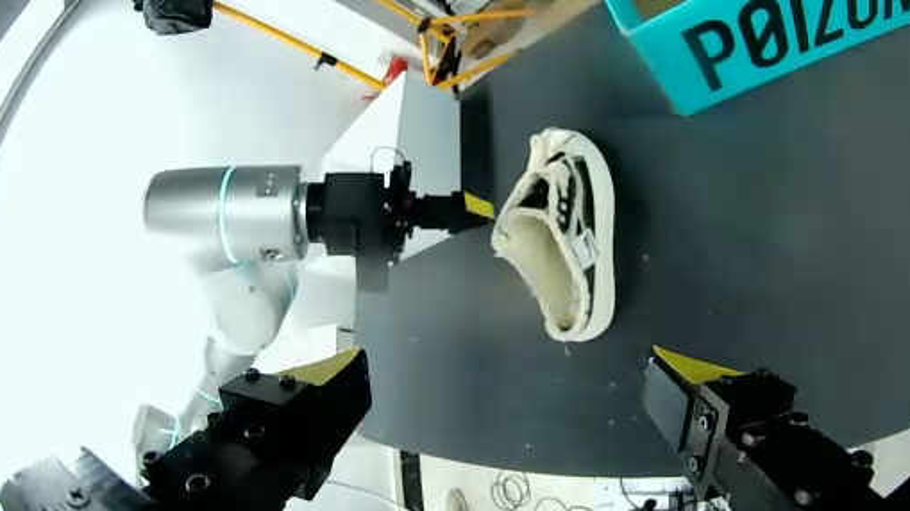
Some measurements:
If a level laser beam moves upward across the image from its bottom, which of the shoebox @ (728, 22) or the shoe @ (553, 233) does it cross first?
the shoe
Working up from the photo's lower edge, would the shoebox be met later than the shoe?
yes
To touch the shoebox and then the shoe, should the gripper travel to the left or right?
left
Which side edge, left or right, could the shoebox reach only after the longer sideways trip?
left
